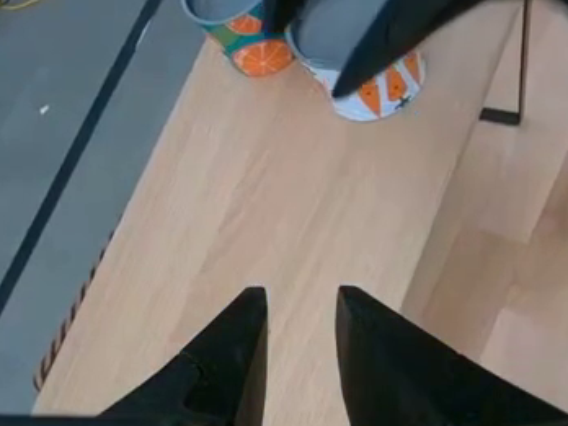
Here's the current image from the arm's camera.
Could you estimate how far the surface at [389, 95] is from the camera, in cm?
29.4 cm.
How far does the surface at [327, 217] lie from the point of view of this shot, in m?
0.300 m.
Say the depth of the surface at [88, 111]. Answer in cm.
190.8 cm.
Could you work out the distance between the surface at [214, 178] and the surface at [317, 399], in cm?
14.8 cm.
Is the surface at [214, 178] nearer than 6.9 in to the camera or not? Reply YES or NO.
NO.
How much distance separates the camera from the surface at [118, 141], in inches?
70.9 in.
